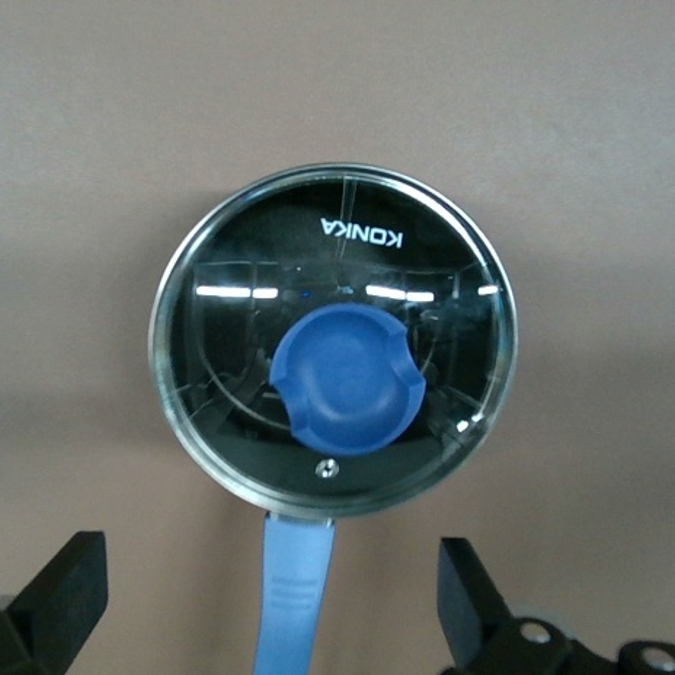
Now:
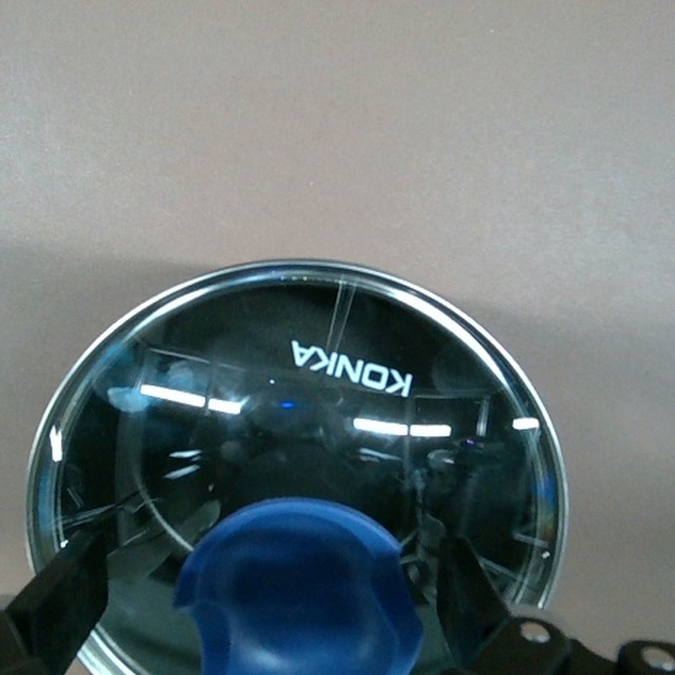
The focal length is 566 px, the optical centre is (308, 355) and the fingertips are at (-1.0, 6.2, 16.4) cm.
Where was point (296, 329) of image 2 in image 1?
[316, 219]
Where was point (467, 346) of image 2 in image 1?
[440, 216]
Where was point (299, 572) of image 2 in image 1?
[346, 354]
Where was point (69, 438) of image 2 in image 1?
[169, 331]
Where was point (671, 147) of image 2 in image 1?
[583, 59]
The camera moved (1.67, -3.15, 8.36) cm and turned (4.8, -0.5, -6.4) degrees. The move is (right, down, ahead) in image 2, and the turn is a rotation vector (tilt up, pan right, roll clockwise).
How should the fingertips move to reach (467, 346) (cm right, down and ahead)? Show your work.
Match in image 1: (440, 216)
Lens distortion: small
Without the rotation = (440, 216) rotated by (-4.8, 0.5, 6.4) degrees = (455, 281)
Parallax in y = 281 - 346 = -65 px
Pixels from centre = 281 - 355 = -74 px
Depth = (focal length * move down - pixels from centre * move ahead) / parallax = (566 * (-3.15) - (-74) * 8.36) / (-65) = (-1782.9 - (-618.64)) / (-65) = -1164.26 / (-65) = 17.9 cm
Right of the camera = (x - centre x) * depth / focal length = (467 - 308) * 17.9 / 566 = 5.0 cm
Down from the camera = (y - centre y) * depth / focal length = (346 - 355) * 17.9 / 566 = -0.3 cm
From the fingertips = (right, down, depth) - fingertips = (5.0, -0.3, 17.9) - (-1.0, 6.2, 16.4) = (6.0, -6.5, 1.5) cm
Is that point where the fingertips would close? no
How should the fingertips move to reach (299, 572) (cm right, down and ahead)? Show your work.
Match in image 1: (346, 354)
Lens distortion: small
Without the rotation = (346, 354) rotated by (-4.8, 0.5, 6.4) degrees = (348, 406)
Parallax in y = 406 - 572 = -166 px
Pixels from centre = 406 - 355 = 51 px
Depth = (focal length * move down - pixels from centre * move ahead) / parallax = (566 * (-3.15) - 51 * 8.36) / (-166) = (-1782.9 - 426.36) / (-166) = -2209.26 / (-166) = 13.3 cm
Right of the camera = (x - centre x) * depth / focal length = (299 - 308) * 13.3 / 566 = -0.2 cm
Down from the camera = (y - centre y) * depth / focal length = (572 - 355) * 13.3 / 566 = 5.1 cm
From the fingertips = (right, down, depth) - fingertips = (-0.2, 5.1, 13.3) - (-1.0, 6.2, 16.4) = (0.8, -1.1, -3.1) cm
Is that point where the fingertips would close? maybe
